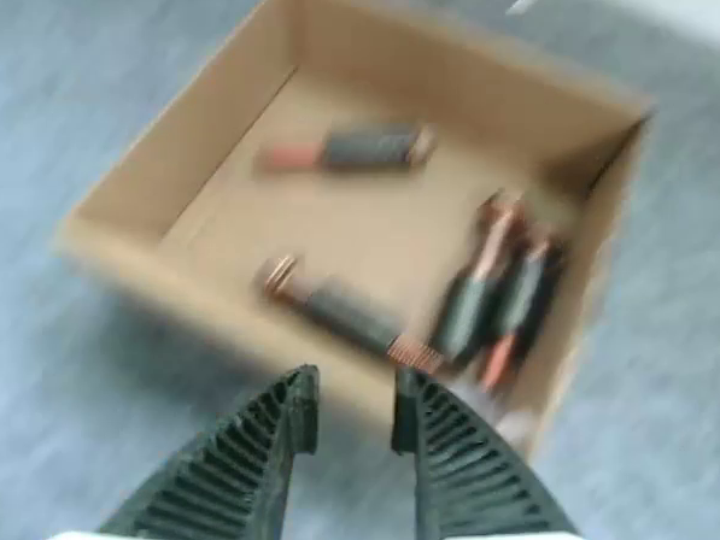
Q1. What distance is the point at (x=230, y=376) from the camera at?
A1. 20.2 centimetres

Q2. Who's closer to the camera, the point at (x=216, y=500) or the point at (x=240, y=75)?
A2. the point at (x=216, y=500)

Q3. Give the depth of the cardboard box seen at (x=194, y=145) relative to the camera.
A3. 21.0 centimetres

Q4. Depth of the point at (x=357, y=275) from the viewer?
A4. 22.0 centimetres

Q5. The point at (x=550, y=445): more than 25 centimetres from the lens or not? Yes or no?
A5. no

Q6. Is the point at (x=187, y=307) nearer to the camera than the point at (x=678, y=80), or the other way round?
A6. the point at (x=187, y=307)

